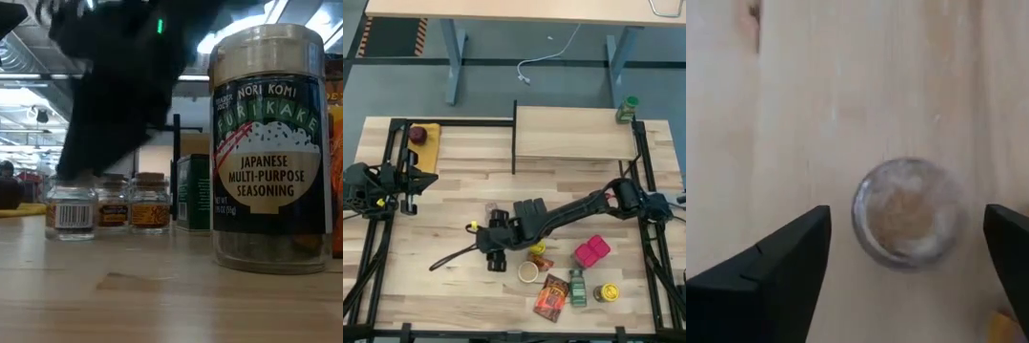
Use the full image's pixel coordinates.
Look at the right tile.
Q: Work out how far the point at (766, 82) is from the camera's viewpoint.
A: 173 millimeters.
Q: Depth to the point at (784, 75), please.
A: 173 millimeters.
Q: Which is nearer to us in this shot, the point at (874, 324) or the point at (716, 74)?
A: The point at (874, 324).
